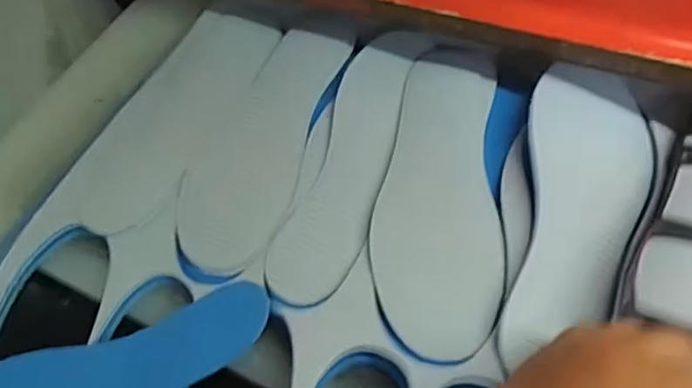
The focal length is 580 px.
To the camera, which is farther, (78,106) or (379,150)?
(78,106)

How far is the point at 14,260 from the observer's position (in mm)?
465

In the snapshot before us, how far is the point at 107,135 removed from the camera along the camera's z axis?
1.620 ft

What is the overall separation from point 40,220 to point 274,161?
200mm

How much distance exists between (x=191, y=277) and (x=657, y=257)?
330 mm

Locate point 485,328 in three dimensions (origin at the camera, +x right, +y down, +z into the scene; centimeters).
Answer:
(9.5, 9.1, 39.0)

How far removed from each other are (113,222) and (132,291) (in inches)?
2.49

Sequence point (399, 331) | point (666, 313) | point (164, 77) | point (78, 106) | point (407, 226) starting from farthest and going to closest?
point (78, 106)
point (164, 77)
point (407, 226)
point (399, 331)
point (666, 313)

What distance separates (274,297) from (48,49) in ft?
1.21

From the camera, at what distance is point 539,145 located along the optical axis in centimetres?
42.5

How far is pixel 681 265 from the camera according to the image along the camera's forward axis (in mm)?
364

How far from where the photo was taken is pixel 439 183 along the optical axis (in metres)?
0.46

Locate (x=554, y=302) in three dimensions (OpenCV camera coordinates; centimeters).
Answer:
(13.8, 7.2, 38.1)

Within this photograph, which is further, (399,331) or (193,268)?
(193,268)

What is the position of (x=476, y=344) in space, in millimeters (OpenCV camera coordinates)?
(87, 101, 384)

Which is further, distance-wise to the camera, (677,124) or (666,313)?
(677,124)

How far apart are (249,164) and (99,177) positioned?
4.92 inches

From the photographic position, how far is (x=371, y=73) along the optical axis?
20.30 inches

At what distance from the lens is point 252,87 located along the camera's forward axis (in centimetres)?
52.2

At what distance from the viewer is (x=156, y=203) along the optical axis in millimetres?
463

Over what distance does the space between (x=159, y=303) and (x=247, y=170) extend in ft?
0.45

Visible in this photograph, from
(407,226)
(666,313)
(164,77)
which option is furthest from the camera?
(164,77)

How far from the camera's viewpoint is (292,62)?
1.793 feet
